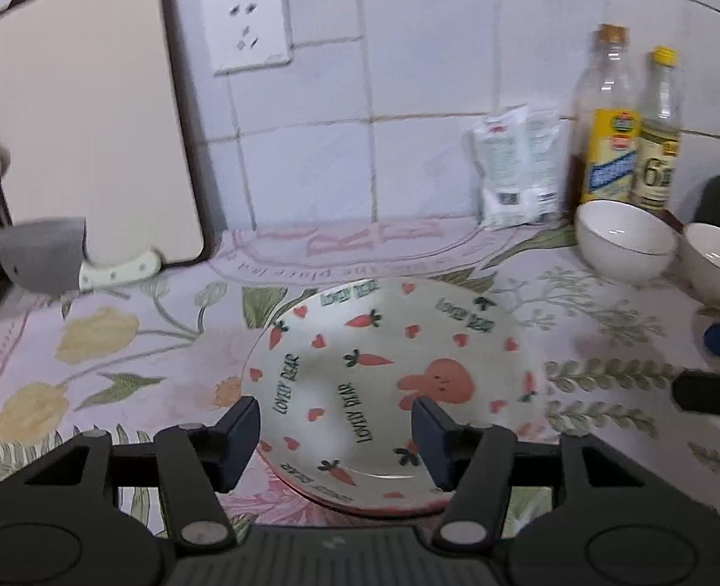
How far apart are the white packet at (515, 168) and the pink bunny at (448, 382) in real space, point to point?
About 29.1 centimetres

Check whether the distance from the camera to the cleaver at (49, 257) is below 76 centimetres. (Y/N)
Y

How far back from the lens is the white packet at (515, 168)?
About 47.5 centimetres

